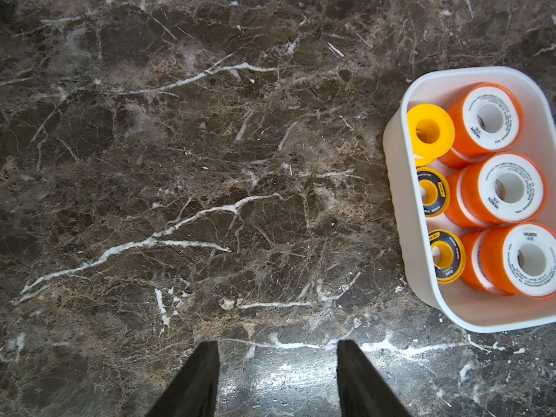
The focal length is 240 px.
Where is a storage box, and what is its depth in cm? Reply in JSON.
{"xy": [493, 320], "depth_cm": 23.1}
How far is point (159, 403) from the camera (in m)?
0.064
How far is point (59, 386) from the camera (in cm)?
25.4
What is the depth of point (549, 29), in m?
0.345
